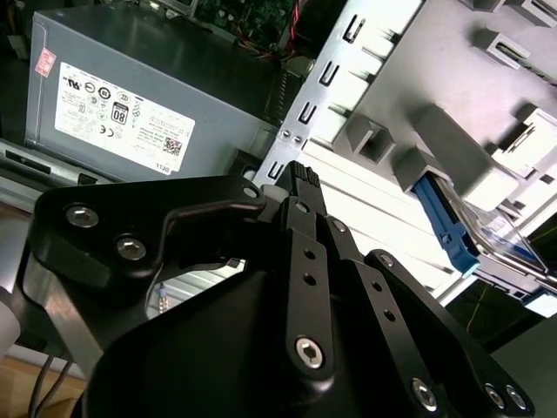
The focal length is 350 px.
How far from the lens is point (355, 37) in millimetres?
157

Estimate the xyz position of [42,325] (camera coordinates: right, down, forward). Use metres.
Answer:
(-0.056, 0.028, 0.080)

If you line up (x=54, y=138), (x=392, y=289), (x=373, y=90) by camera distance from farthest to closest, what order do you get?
(x=373, y=90) > (x=54, y=138) > (x=392, y=289)

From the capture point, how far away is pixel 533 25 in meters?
0.292

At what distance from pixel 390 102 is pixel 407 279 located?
0.268 metres

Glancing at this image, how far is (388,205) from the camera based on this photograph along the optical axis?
41.0cm

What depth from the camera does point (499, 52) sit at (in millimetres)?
285

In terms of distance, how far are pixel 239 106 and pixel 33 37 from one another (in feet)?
0.370

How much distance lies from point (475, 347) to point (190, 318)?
0.248ft

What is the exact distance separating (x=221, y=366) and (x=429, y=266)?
45.3 centimetres

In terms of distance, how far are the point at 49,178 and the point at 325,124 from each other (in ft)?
0.824

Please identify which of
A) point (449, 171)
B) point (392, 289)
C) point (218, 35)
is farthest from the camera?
point (218, 35)

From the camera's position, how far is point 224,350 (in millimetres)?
66

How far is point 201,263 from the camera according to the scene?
0.103m

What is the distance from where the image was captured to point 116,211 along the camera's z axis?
0.080m

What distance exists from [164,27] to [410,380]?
27.2 centimetres

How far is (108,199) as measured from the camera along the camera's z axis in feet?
0.267

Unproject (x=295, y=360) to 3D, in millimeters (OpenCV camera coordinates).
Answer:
(3, 27, 61)

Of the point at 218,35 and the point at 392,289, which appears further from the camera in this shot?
the point at 218,35

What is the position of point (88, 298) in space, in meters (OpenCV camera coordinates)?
(-0.039, 0.019, 0.070)

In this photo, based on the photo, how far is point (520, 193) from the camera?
383 millimetres

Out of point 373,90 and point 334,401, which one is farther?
point 373,90

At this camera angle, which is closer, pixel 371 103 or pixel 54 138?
pixel 54 138
